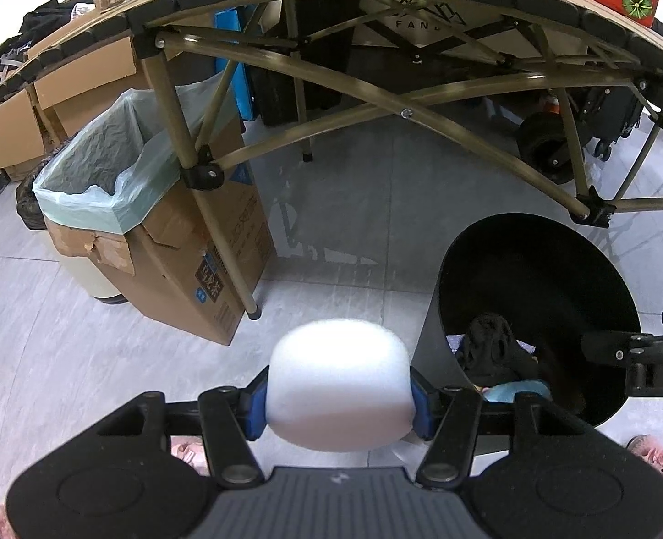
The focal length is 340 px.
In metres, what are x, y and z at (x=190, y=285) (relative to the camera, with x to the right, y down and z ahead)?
(-0.179, 0.019, 0.409)

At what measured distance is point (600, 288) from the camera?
281 millimetres

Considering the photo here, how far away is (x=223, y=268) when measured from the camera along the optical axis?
18.94 inches

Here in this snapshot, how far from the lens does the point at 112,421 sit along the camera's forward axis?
71 millimetres

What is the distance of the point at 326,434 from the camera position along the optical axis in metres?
0.11

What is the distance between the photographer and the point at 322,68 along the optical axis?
0.700ft

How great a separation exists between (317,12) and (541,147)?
0.59 metres

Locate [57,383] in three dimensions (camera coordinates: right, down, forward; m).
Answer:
(-0.571, 0.223, 0.508)

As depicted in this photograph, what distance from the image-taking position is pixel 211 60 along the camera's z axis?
77.9cm

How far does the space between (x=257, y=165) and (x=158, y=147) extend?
0.54m

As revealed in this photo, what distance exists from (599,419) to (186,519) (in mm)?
307

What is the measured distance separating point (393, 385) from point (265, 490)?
64 mm

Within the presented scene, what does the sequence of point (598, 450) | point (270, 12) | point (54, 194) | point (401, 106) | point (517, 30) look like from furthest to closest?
point (270, 12), point (517, 30), point (54, 194), point (401, 106), point (598, 450)

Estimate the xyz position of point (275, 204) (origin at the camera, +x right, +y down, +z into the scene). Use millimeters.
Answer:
(-122, -141, 726)

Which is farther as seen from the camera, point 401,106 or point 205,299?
point 205,299

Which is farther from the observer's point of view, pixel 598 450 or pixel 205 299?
pixel 205 299

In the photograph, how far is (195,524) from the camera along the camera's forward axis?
4.1cm

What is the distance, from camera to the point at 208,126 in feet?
1.12

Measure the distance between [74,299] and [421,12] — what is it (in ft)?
2.98

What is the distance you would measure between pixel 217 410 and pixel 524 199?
2.673 feet

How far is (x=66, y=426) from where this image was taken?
457 millimetres

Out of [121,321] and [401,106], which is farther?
[121,321]

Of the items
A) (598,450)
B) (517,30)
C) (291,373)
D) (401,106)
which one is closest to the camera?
(598,450)
